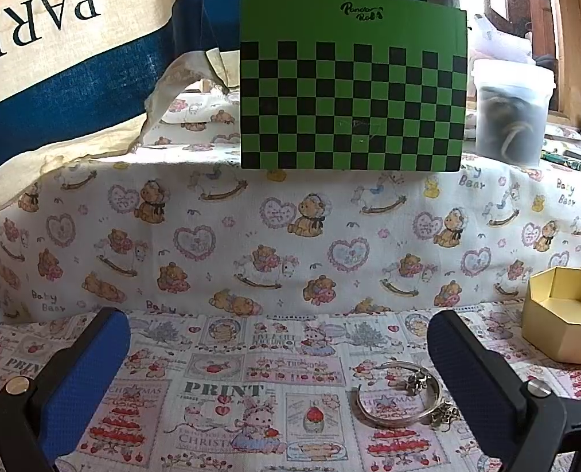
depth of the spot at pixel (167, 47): 10.0 inches
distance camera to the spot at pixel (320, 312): 12.7 inches
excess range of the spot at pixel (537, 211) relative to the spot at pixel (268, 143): 2.1 inches
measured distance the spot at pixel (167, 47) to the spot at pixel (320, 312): 10.7 inches
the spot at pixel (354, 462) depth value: 6.7 inches
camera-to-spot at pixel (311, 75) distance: 8.7 inches
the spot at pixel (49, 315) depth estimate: 12.0 inches
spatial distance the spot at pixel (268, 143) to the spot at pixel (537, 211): 10.9 inches
